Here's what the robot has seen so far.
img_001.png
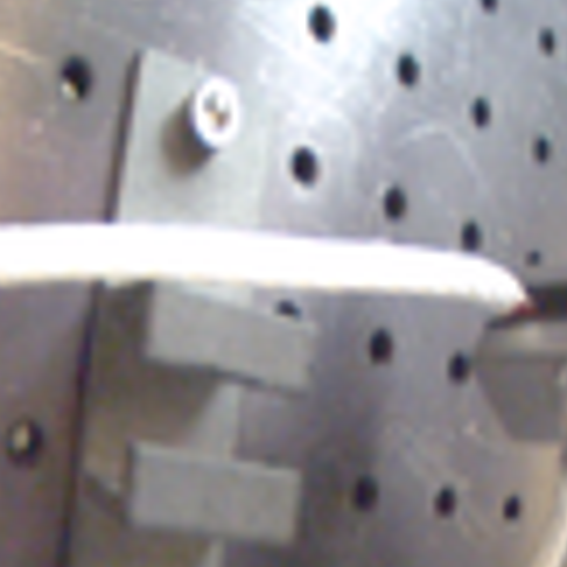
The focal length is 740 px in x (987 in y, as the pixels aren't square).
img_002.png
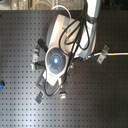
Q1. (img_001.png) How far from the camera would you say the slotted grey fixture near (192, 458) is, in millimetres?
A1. 107 mm

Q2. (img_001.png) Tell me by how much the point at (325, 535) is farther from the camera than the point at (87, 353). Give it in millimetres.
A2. 26 mm

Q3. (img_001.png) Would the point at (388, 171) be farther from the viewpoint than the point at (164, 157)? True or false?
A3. True

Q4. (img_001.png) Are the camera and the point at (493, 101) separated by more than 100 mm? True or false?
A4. True

